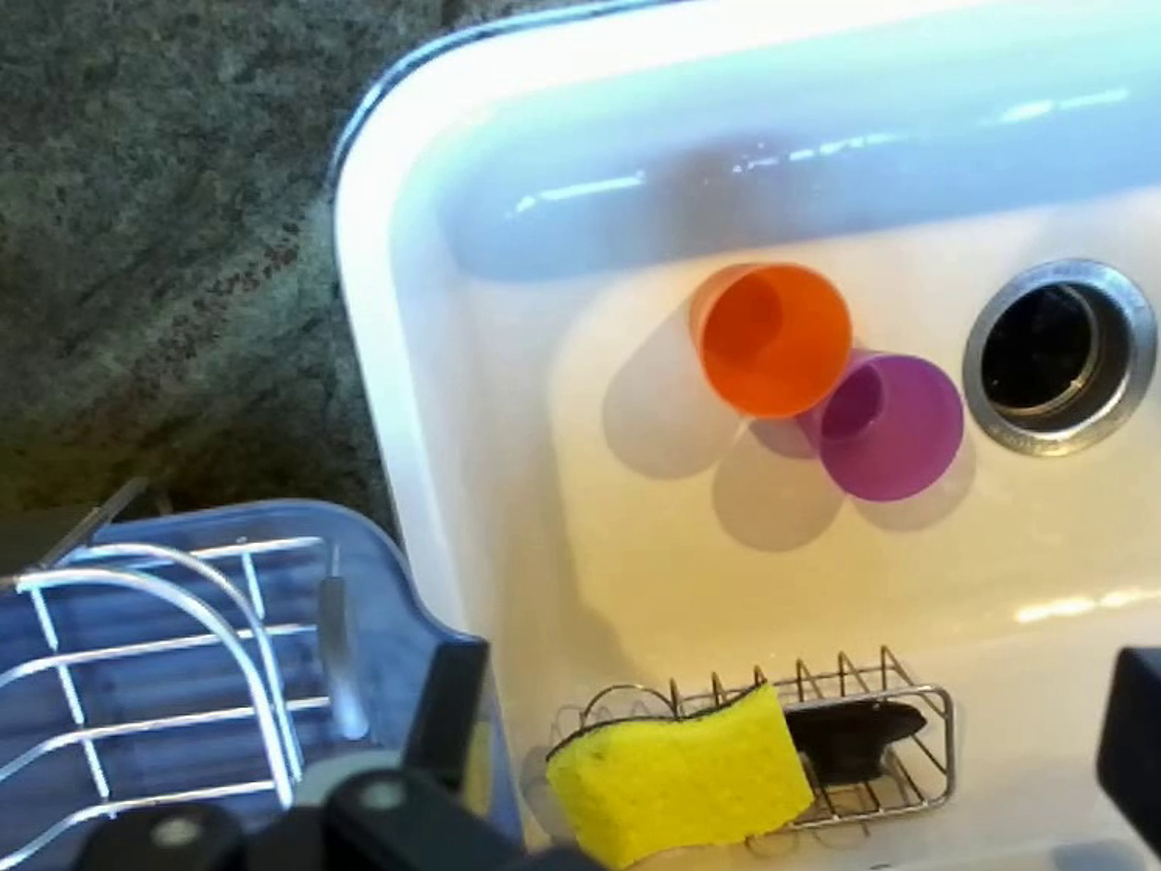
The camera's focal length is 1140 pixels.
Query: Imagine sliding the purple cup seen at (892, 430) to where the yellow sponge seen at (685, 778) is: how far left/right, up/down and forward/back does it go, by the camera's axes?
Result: left 4.6 in, down 6.9 in and back 2.6 in
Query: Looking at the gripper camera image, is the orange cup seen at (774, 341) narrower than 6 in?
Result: yes
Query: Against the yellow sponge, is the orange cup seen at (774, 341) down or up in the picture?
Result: up
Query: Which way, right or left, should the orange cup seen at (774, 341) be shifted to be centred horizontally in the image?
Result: left
